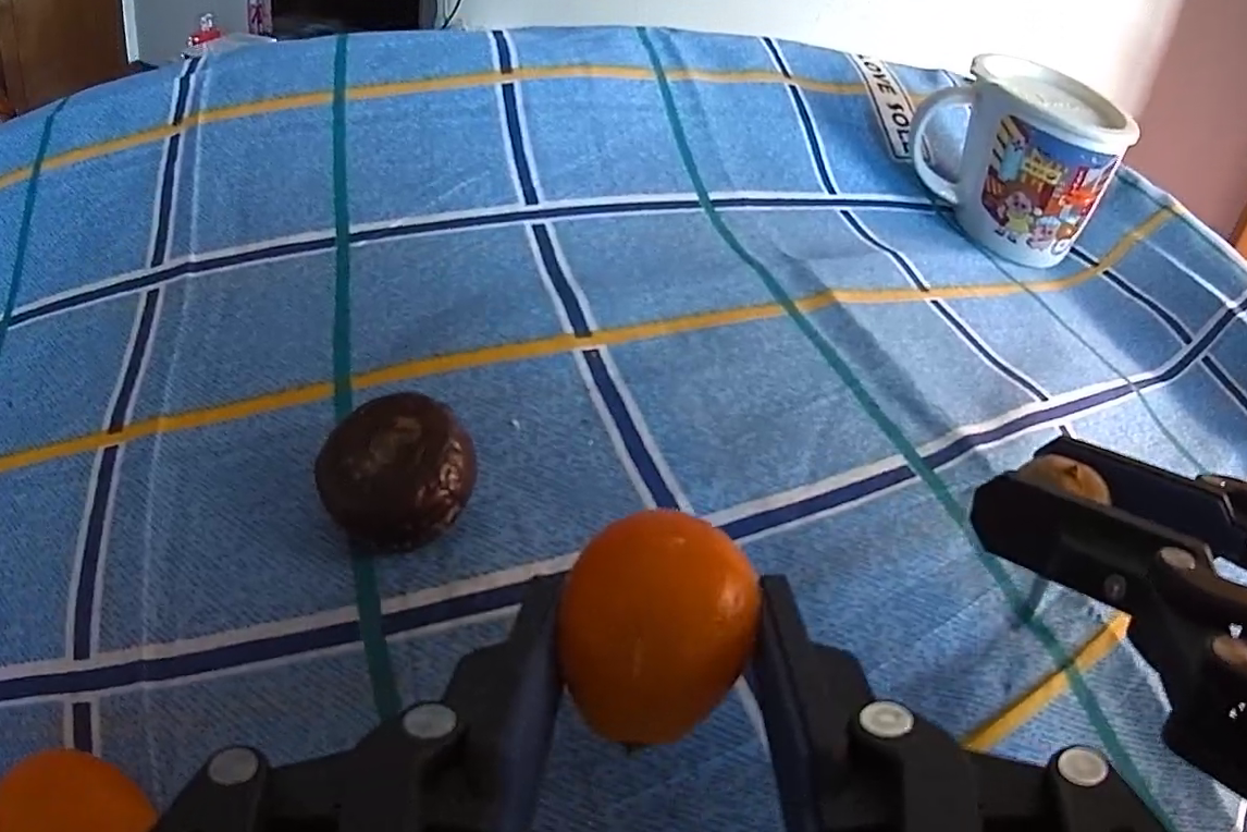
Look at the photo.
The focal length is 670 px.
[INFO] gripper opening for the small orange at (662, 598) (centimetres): 3.1
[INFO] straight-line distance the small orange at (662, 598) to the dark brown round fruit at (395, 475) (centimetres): 7.2
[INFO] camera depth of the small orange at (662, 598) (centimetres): 10.0
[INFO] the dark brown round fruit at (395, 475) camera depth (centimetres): 13.9
